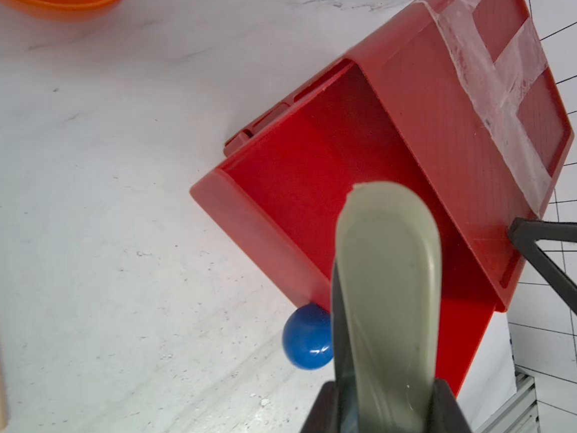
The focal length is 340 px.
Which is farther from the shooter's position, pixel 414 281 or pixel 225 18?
pixel 225 18

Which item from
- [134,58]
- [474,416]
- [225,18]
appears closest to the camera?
[134,58]

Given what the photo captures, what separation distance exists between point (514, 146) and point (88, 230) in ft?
1.112

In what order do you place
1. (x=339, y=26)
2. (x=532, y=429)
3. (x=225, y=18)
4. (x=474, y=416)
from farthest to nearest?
(x=532, y=429), (x=474, y=416), (x=339, y=26), (x=225, y=18)

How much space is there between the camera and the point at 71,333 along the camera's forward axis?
12.06 inches

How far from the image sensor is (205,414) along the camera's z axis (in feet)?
1.114

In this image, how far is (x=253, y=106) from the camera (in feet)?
1.240

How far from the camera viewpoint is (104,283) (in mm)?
316

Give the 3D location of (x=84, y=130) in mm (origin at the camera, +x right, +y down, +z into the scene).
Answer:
(-156, -65, 317)

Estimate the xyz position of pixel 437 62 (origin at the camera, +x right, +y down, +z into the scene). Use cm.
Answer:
(9.2, -8.9, 19.0)

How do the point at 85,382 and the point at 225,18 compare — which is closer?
the point at 85,382

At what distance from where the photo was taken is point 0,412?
0.282m

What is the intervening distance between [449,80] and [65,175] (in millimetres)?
296

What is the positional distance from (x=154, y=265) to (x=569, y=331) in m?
0.648

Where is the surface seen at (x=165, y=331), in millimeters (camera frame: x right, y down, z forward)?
(-100, 92, 332)

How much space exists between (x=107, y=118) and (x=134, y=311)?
152 millimetres

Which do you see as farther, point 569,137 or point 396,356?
point 569,137

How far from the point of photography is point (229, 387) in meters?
0.349

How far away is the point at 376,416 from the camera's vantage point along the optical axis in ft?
0.271

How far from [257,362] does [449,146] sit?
27.7 centimetres

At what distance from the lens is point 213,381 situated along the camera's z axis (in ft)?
1.129

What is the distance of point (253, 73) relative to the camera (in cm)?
38.0

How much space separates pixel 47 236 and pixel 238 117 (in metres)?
0.179
